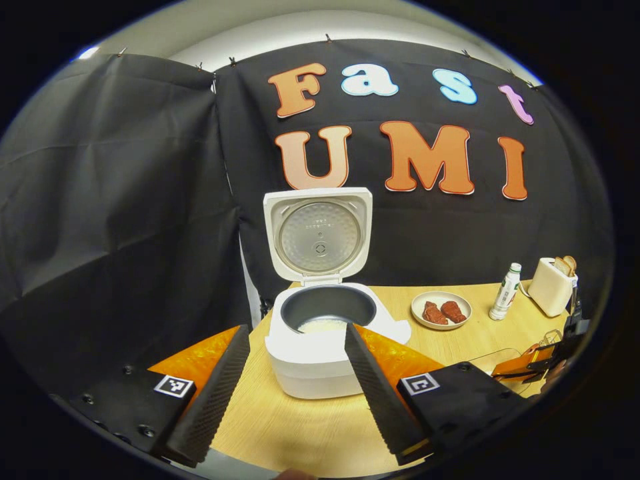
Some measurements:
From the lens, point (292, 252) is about 20.3 inches away.
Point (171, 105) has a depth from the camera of 22.2 inches.
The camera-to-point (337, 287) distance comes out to 20.7 inches.
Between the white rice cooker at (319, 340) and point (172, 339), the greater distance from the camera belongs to point (172, 339).
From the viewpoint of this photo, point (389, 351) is 4.0 inches away.
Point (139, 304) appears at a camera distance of 18.6 inches.
